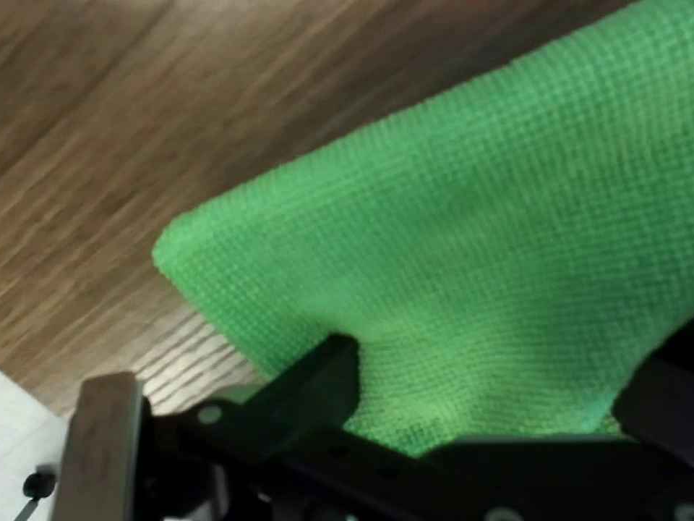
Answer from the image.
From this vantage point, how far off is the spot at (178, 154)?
roughly 0.131 m
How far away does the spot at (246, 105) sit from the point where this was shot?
roughly 0.123 m
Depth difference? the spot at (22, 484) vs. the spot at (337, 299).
roughly 1.123 m
